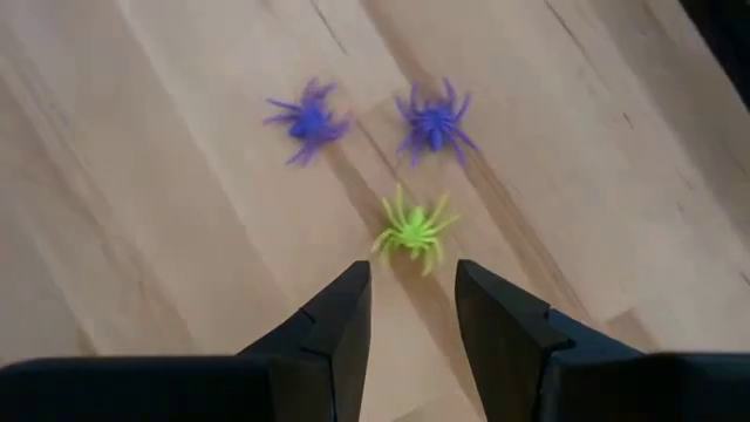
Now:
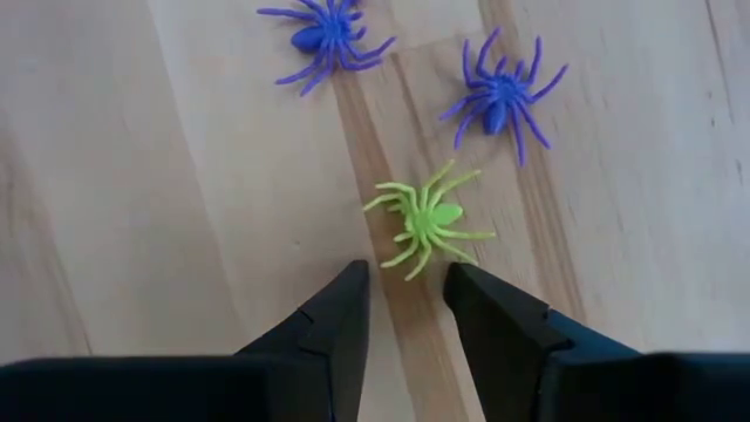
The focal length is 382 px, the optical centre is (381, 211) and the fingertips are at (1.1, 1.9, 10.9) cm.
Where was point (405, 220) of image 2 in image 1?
[400, 231]
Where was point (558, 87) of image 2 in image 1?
[471, 105]
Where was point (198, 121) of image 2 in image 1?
[247, 201]
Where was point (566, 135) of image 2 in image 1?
[489, 135]
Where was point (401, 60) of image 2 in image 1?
[361, 122]
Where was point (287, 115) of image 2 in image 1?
[298, 182]
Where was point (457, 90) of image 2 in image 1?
[404, 129]
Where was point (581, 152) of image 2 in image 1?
[505, 144]
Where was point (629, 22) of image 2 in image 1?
[507, 47]
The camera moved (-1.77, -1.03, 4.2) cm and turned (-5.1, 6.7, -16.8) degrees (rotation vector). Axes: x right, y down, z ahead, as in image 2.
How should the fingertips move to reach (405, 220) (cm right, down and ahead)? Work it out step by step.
Match in image 1: (400, 231)
Lens distortion: small
Corrected for the turn = (400, 231) rotated by (5.1, -6.7, 16.8) degrees = (354, 196)
Parallax in x = 354 - 405 = -51 px
Pixels from centre = 354 - 381 = -27 px
Depth = (focal length * move right - pixels from centre * move ahead) / parallax = (382 * (-1.77) - (-27) * 4.2) / (-51) = (-676.14 - (-113.4)) / (-51) = -562.74 / (-51) = 11.0 cm
Right of the camera = (x - centre x) * depth / focal length = (405 - 381) * 11.0 / 382 = 0.7 cm
Down from the camera = (y - centre y) * depth / focal length = (220 - 211) * 11.0 / 382 = 0.3 cm
From the fingertips = (right, down, depth) - fingertips = (0.7, 0.3, 11.0) - (1.1, 1.9, 10.9) = (-0.4, -1.6, 0.1) cm
Is that point where the fingertips would close? maybe
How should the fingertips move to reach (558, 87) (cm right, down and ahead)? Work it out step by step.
Match in image 1: (471, 105)
Lens distortion: small
Corrected for the turn = (471, 105) rotated by (5.1, -6.7, 16.8) degrees = (459, 95)
Parallax in x = 459 - 558 = -99 px
Pixels from centre = 459 - 381 = 78 px
Depth = (focal length * move right - pixels from centre * move ahead) / parallax = (382 * (-1.77) - 78 * 4.2) / (-99) = (-676.14 - 327.6) / (-99) = -1003.74 / (-99) = 10.1 cm
Right of the camera = (x - centre x) * depth / focal length = (558 - 381) * 10.1 / 382 = 4.7 cm
Down from the camera = (y - centre y) * depth / focal length = (87 - 211) * 10.1 / 382 = -3.3 cm
From the fingertips = (right, down, depth) - fingertips = (4.7, -3.3, 10.1) - (1.1, 1.9, 10.9) = (3.6, -5.2, -0.8) cm
Is that point where the fingertips would close? no
